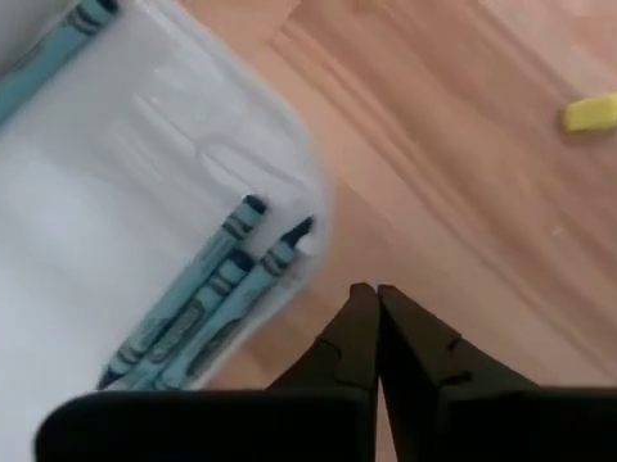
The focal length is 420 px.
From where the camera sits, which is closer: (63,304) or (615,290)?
(615,290)

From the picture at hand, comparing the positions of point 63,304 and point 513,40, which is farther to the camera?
point 63,304

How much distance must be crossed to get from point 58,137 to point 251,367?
10.9 cm

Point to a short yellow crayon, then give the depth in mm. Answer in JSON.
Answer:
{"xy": [612, 109], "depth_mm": 131}

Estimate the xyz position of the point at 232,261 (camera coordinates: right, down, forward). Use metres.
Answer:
(-0.027, 0.011, 0.150)

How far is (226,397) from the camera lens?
0.04 meters

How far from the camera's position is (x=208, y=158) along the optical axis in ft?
0.50

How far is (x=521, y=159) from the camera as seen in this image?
0.14 metres

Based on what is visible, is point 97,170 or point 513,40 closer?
point 513,40

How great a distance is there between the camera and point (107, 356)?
163 millimetres

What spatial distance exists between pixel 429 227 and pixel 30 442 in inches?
6.89

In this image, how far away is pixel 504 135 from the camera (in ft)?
0.45

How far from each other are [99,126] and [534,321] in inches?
6.68

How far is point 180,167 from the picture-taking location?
0.501 feet

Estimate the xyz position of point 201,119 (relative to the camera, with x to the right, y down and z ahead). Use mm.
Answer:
(-37, -39, 151)

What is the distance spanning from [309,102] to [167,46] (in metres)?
0.05

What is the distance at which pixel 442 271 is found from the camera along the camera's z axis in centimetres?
14.5

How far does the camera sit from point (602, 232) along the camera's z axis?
13.5 cm
